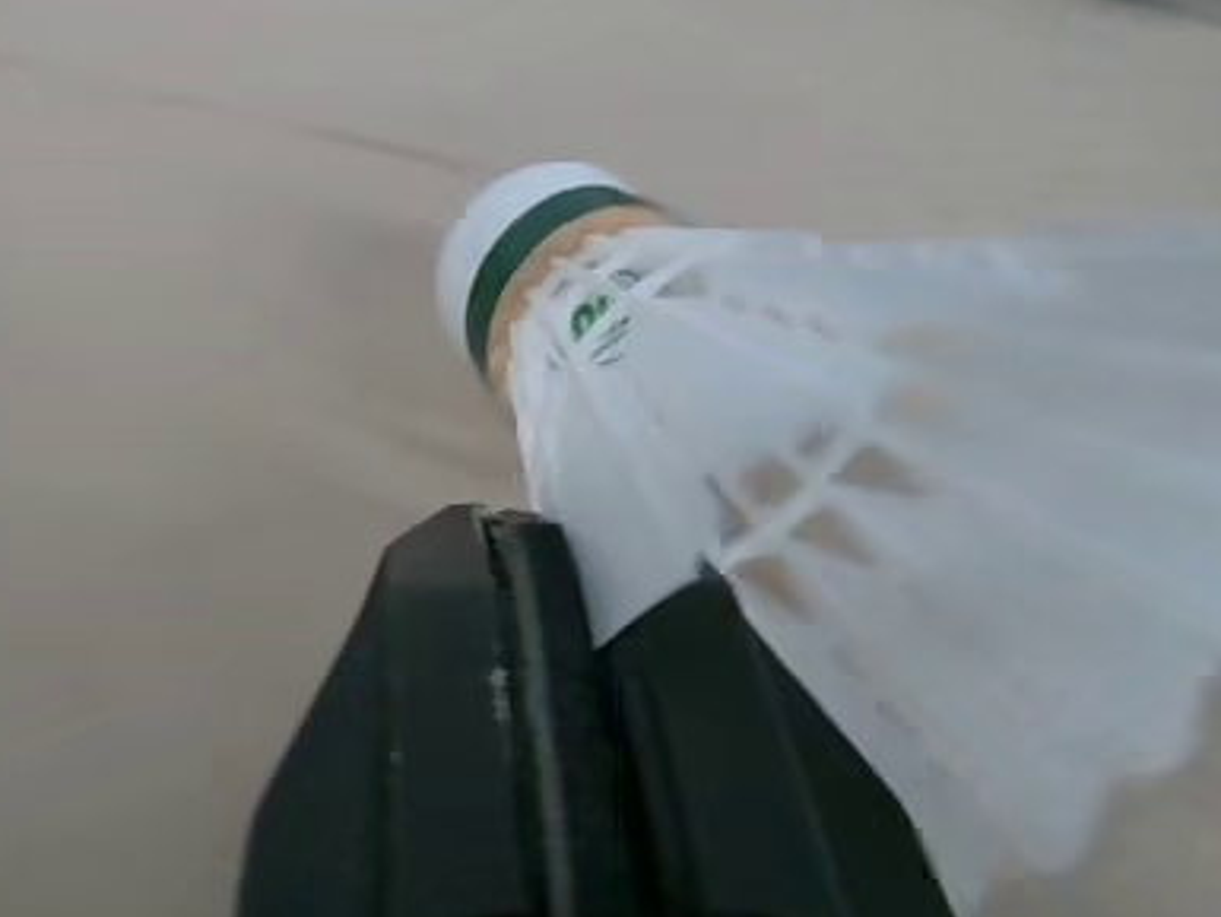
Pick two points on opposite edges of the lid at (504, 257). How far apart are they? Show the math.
True size ≈ 2.4 cm
Edge pixels: (441, 321), (596, 166)
Apparent size = √((596 - 441)² + (321 - 166)²) = 219 px
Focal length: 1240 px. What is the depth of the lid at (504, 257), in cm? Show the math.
Depth = focal length · true size / apparent size = 1240 · 2.4 / 219 = 13.6 cm
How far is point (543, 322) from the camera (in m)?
0.12
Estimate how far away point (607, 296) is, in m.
0.12
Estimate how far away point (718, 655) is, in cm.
6.8
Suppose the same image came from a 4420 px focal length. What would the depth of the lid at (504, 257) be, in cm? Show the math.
Depth = focal length · true size / apparent size = 4420 · 2.4 / 219 = 48.4 cm
